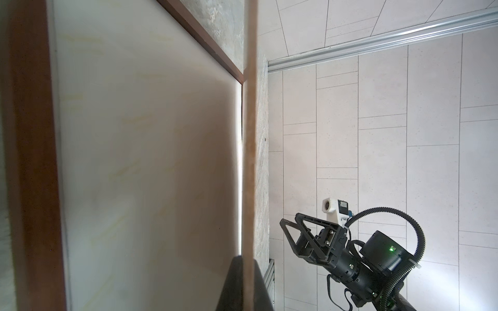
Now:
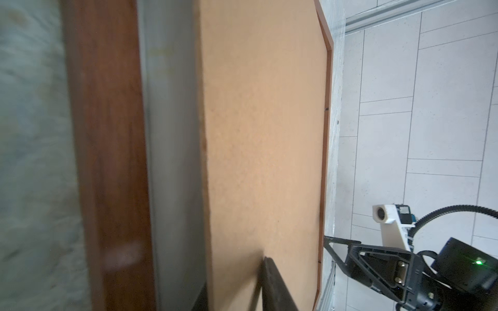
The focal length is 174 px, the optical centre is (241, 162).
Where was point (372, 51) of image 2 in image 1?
[289, 87]
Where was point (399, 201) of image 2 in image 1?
[314, 201]
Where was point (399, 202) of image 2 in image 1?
[314, 201]
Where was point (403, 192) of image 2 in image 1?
[316, 193]
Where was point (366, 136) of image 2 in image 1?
[289, 151]
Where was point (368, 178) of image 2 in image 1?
[292, 184]
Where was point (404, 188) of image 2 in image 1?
[316, 190]
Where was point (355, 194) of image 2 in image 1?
[284, 199]
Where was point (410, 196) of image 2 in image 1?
[320, 196]
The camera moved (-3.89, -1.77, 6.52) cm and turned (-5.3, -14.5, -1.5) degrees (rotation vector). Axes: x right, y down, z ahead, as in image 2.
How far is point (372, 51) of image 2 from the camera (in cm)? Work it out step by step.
In image 1: (289, 87)
Lens distortion: small, but non-square pixels can throw off triangulation
Depth ≈ 53.1 cm
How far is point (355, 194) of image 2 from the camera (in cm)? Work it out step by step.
In image 1: (284, 199)
Lens distortion: small
Corrected for the turn = (284, 199) rotated by (5.3, 14.5, 1.5) degrees = (333, 187)
Parallax in x = 333 − 355 = -22 px
Pixels from centre = 333 − 241 = 92 px
Depth = (focal length × move right − pixels from centre × move ahead) / parallax = (174 × (-3.89) − 92 × 6.52) / (-22) = (-676.86 − 599.84) / (-22) = -1276.7 / (-22) = 58.0 cm
